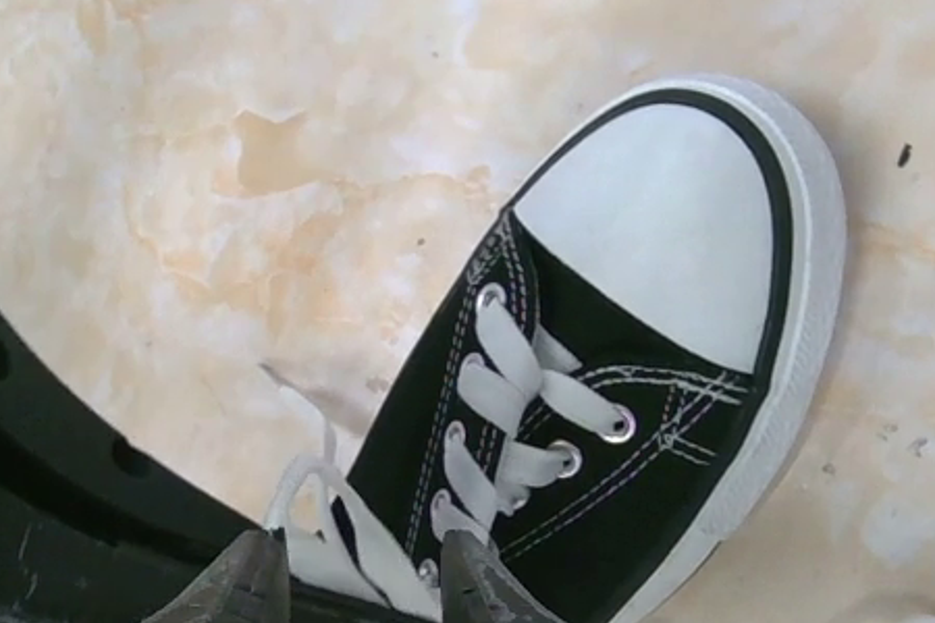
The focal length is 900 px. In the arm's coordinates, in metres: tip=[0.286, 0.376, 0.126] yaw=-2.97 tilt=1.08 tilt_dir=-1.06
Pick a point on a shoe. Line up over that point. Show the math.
Shoe: pixel (580, 439)
Going straight down, the gripper lands at: (542, 542)
Gap right in the image: about 0.012 m
Gap up in the image: about 0.024 m
Image right, in the arm's axes = (cos(yaw), sin(yaw)) = (cos(-2.97), sin(-2.97)) = (-0.985, -0.171)
Image up, in the arm's axes = (-sin(yaw), cos(yaw)) = (0.171, -0.985)
Move = gap right * image right + gap up * image up = 0.012 * (-0.985, -0.171) + 0.024 * (0.171, -0.985) = (-0.008, -0.026) m
Goal = tip + move = (0.286, 0.376) + (-0.008, -0.026) = (0.278, 0.350) m
Distance to move = sqrt((-0.008)^2 + (-0.026)^2) = 0.027 m
Lined up before the move (within 0.02 m)? 0.027 >= 0.02, so no
